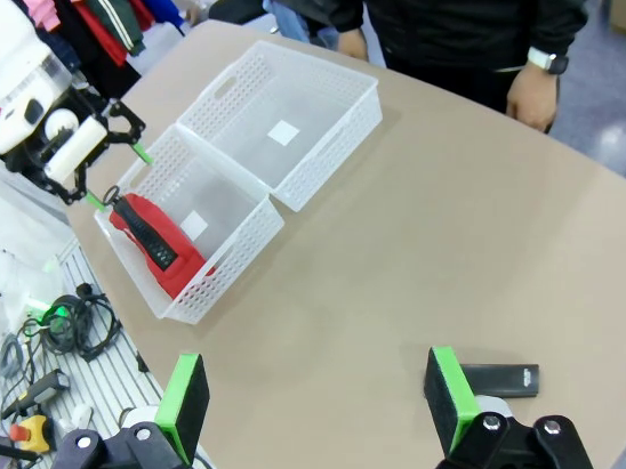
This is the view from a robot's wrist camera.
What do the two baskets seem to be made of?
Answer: Plastic
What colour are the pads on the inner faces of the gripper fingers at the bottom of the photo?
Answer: The pads are bright green.
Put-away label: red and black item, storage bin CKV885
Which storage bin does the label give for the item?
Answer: Bin CKV885
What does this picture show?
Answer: A robot workspace with a tabletop holding two open containers, one with a red and black item inside, while another robotic arm reaches in and a person stands nearby.
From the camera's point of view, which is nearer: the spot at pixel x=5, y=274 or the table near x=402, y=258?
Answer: table near x=402, y=258
